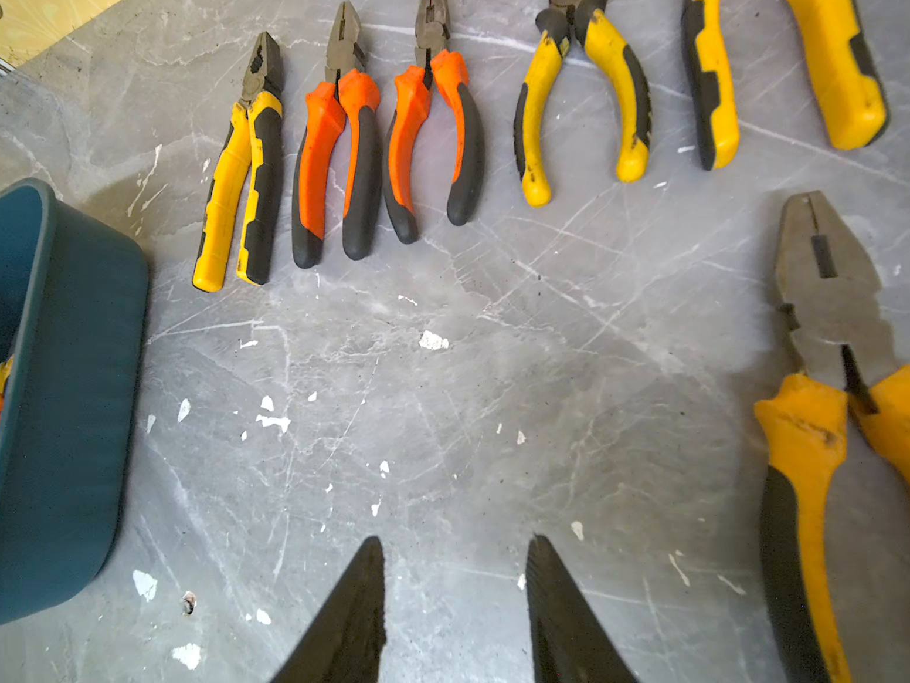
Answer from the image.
> How far away from the fingertips is the dark teal plastic storage box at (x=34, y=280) in centimeters?
24.9 centimetres
> Advance the TCP 11 centimetres along its approach direction: would it remain short of the yellow-and-black pliers at (x=253, y=146)? (yes/no)
Yes
> to point at the yellow-and-black pliers at (x=253, y=146) how must the gripper move in left right and up down
Use centimeters.
Left: 12.6 centimetres / up: 7.5 centimetres
